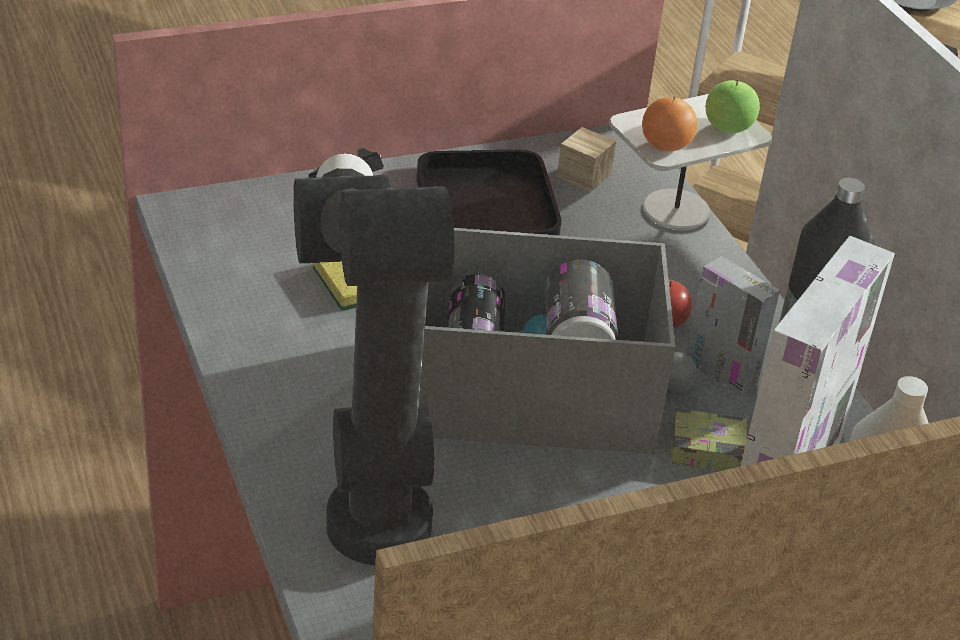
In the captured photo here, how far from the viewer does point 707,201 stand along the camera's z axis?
3438 millimetres

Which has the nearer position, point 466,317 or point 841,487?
point 841,487

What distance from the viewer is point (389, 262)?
1527 millimetres

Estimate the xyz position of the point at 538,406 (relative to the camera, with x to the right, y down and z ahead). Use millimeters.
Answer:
(69, 103, 1933)

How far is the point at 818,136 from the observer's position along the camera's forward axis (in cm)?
258.0

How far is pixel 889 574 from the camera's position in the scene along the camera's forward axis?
5.044 feet

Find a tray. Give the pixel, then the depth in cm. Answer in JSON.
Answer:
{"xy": [494, 189], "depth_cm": 238.3}

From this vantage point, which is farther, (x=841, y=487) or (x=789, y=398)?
(x=789, y=398)

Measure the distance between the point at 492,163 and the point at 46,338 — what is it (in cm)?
137.1

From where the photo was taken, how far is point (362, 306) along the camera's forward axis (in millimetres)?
1601

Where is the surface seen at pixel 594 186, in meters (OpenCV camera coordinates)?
(0.169, -0.197, 2.404)

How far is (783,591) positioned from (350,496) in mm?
526

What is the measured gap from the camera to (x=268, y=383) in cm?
202.5

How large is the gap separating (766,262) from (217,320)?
3.575 feet

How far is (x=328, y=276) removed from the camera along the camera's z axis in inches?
85.14

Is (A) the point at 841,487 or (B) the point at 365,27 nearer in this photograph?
(A) the point at 841,487

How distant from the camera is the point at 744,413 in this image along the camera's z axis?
204.5cm

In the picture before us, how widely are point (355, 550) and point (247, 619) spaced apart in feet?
3.734
